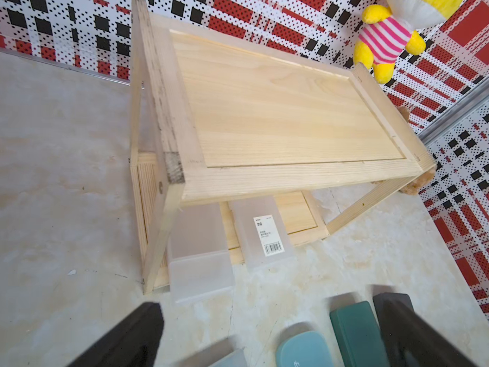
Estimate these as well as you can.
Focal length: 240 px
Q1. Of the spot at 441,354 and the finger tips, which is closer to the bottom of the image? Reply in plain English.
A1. The spot at 441,354 is closer to the bottom edge than the finger tips.

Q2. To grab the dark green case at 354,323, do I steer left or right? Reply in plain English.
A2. I'd say right.

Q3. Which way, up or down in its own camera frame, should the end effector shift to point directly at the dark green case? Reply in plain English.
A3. In the picture, down.

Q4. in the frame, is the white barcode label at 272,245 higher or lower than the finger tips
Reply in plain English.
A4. The white barcode label at 272,245 is higher in the frame.

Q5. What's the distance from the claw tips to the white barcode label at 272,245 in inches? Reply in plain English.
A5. 9.8 inches away.

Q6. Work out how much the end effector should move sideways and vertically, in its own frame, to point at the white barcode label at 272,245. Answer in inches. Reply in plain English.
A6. It's 0.1 inches to the right and 5.7 inches down in the gripper's frame.

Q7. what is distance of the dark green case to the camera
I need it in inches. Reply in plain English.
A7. It's 14.4 inches away.

